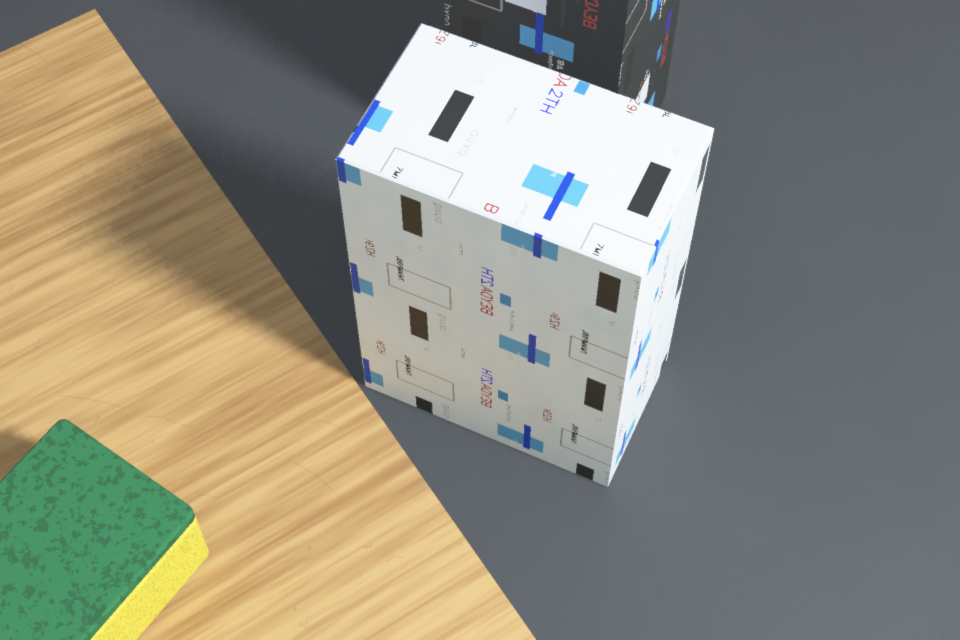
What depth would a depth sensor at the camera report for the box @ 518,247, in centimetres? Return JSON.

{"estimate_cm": 49.7}

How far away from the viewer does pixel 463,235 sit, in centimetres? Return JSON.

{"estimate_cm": 50.5}

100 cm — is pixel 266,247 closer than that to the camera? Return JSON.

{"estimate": true}

